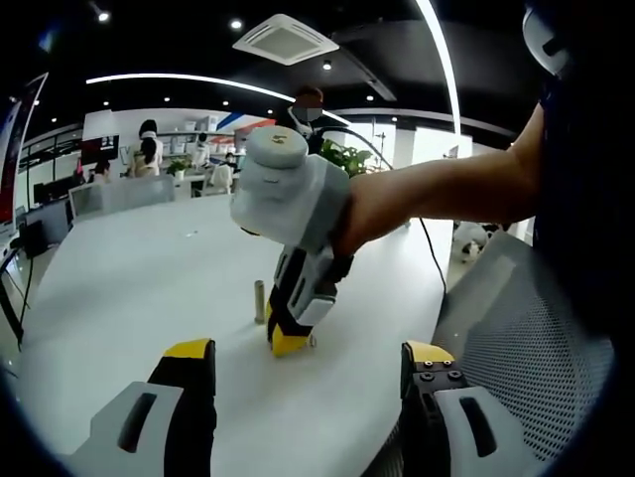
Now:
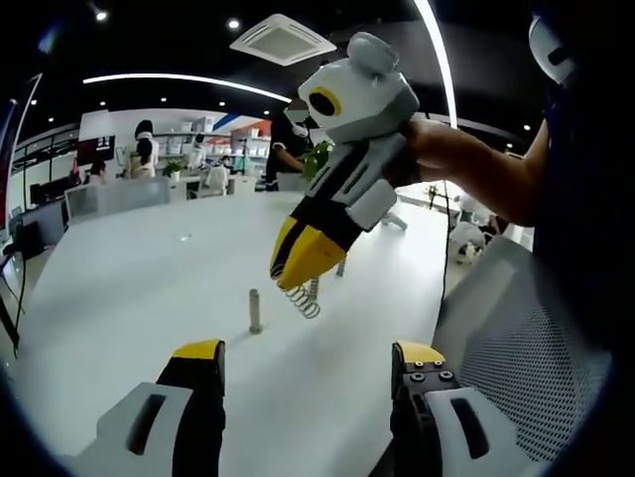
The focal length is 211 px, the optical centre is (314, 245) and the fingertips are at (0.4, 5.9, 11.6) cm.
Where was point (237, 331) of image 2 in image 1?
[241, 322]
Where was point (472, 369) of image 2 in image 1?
[473, 362]
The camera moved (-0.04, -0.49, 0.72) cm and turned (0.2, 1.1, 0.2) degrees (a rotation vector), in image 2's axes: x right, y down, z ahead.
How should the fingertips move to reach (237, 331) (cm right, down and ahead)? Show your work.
Same point in image 1: (241, 322)
Lens distortion: too large to triangulate
Depth ≈ 23.4 cm
Right of the camera ≈ -9.5 cm
Down from the camera ≈ 10.7 cm
From the fingertips = (right, down, depth) - fingertips = (-9.5, 10.7, 23.4) - (0.4, 5.9, 11.6) = (-9.9, 4.8, 11.8) cm
Between the fingers? no
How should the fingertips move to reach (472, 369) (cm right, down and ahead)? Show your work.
Same point in image 1: (473, 362)
Lens distortion: too large to triangulate
Depth ≈ 15.1 cm
Right of the camera ≈ 17.4 cm
Down from the camera ≈ 13.6 cm
From the fingertips = (right, down, depth) - fingertips = (17.4, 13.6, 15.1) - (0.4, 5.9, 11.6) = (17.0, 7.7, 3.5) cm
Between the fingers? no
